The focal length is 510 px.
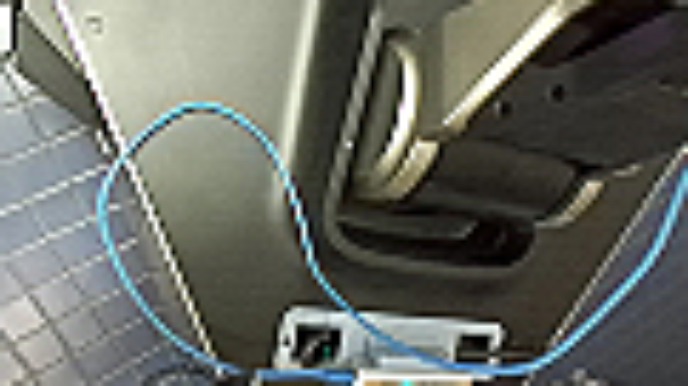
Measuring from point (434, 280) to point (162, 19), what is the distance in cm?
29.2

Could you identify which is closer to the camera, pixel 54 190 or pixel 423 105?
pixel 423 105

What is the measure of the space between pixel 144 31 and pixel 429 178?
206mm

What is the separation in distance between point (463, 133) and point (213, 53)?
0.17 meters

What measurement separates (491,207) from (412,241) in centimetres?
9.2

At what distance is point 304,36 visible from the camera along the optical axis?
1.209 feet

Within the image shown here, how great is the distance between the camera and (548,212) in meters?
0.39

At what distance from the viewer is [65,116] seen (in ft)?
1.92

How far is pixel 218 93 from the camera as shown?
0.34 m

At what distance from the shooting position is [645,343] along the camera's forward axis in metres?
1.17

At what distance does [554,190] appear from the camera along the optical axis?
369 mm

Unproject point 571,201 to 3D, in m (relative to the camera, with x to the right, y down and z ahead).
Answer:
(0.166, 0.006, 0.382)

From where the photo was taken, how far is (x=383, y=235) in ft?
1.42

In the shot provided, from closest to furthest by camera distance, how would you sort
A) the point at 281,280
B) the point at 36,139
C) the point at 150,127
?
the point at 150,127, the point at 281,280, the point at 36,139

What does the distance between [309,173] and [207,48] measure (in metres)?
0.11

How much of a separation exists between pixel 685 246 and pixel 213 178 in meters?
1.18

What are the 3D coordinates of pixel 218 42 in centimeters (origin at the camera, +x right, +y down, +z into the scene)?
(-8.5, -10.3, 34.4)

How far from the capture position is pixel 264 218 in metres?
0.36

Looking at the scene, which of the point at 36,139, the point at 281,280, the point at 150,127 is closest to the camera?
the point at 150,127

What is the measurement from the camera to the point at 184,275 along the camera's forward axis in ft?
1.12

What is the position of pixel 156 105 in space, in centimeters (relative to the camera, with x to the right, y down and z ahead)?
(-12.2, -5.7, 32.6)

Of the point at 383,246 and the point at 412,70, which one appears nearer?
the point at 412,70

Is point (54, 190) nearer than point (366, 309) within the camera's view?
No
